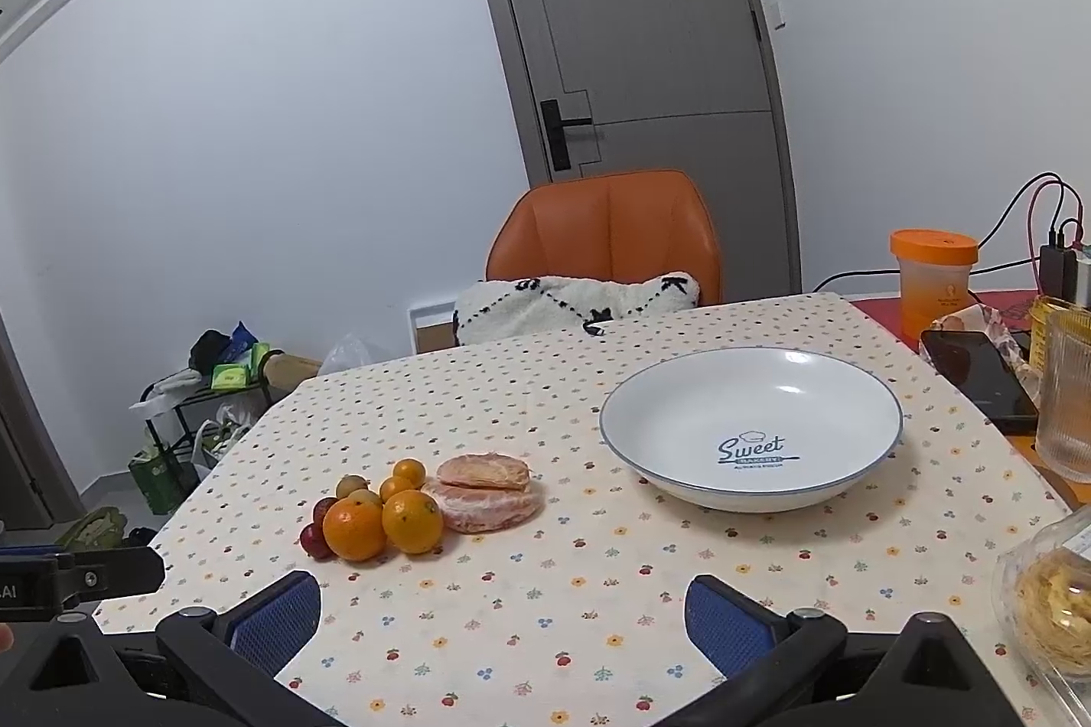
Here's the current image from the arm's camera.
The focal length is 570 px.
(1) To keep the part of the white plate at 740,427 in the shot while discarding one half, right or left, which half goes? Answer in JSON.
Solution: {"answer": "left"}
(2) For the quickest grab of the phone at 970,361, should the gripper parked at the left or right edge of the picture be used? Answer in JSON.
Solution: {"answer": "right"}
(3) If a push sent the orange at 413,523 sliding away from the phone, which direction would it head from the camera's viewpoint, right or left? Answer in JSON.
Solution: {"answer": "left"}
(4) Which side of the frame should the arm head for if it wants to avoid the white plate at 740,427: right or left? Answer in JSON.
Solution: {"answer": "left"}
